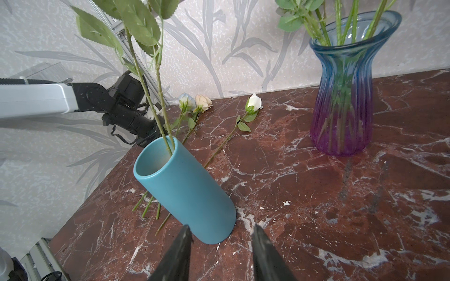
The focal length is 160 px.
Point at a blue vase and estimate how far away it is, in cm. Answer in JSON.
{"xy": [174, 178], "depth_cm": 20.2}
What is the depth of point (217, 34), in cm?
57.8
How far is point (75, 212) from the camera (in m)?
0.59
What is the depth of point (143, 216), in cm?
44.4
